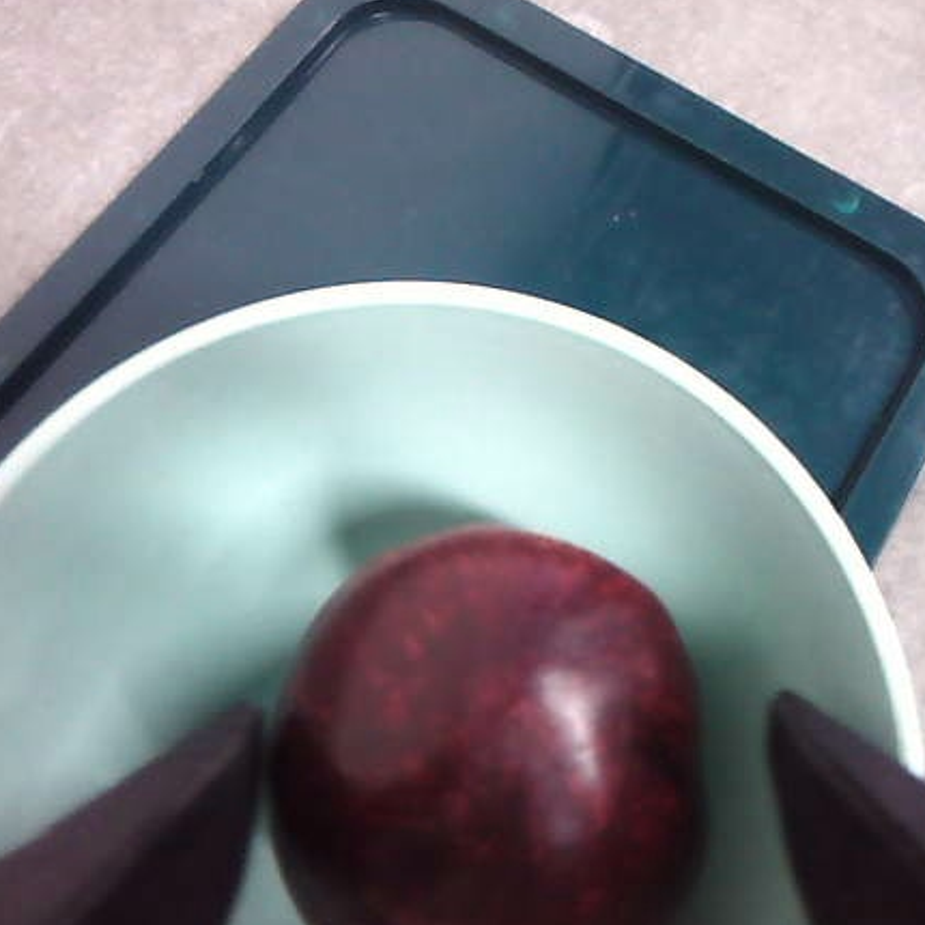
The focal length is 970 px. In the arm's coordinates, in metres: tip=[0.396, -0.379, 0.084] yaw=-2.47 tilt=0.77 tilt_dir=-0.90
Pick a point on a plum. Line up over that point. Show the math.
Plum: at (485, 777)
Spot straight below the gripper: (527, 724)
Offset right in the picture ~ -0.004 m
Offset up in the picture ~ -0.008 m
Picture right, in the arm's axes = (cos(yaw), sin(yaw)) = (cos(-2.47), sin(-2.47)) = (-0.783, -0.622)
Picture up, in the arm's axes = (-sin(yaw), cos(yaw)) = (0.622, -0.783)
Move = offset right * picture right + offset up * picture up = -0.004 * (-0.783, -0.622) + (-0.008) * (0.622, -0.783) = (-0.002, 0.009) m
New position = tip + move = (0.396, -0.379) + (-0.002, 0.009) = (0.394, -0.370) m
Distance to move = sqrt((-0.002)**2 + 0.009**2) = 0.009 m
Lined up already (within 0.02 m)? 0.009 < 0.02, so yes
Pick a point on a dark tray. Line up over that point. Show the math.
Dark tray: at (459, 168)
Spot straight below the gripper: (527, 724)
Offset right in the picture ~ -0.013 m
Offset up in the picture ~ 0.127 m
Picture right, in the arm's axes = (cos(yaw), sin(yaw)) = (cos(-2.47), sin(-2.47)) = (-0.783, -0.622)
Picture up, in the arm's axes = (-sin(yaw), cos(yaw)) = (0.622, -0.783)
Move = offset right * picture right + offset up * picture up = -0.013 * (-0.783, -0.622) + 0.127 * (0.622, -0.783) = (0.089, -0.091) m
New position = tip + move = (0.396, -0.379) + (0.089, -0.091) = (0.485, -0.470) m
Distance to move = sqrt(0.089**2 + (-0.091)**2) = 0.127 m
Lined up already (within 0.02 m)? 0.127 >= 0.02, so no
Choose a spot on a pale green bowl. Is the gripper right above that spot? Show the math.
Pale green bowl: at (97, 532)
Spot straight below the gripper: (527, 724)
Offset right in the picture ~ -0.062 m
Offset up in the picture ~ 0.029 m
Picture right, in the arm's axes = (cos(yaw), sin(yaw)) = (cos(-2.47), sin(-2.47)) = (-0.783, -0.622)
Picture up, in the arm's axes = (-sin(yaw), cos(yaw)) = (0.622, -0.783)
Move = offset right * picture right + offset up * picture up = -0.062 * (-0.783, -0.622) + 0.029 * (0.622, -0.783) = (0.067, 0.016) m
New position = tip + move = (0.396, -0.379) + (0.067, 0.016) = (0.463, -0.363) m
Distance to move = sqrt(0.067**2 + 0.016**2) = 0.069 m
Lined up (within 0.02 m)? 0.069 >= 0.02, so no
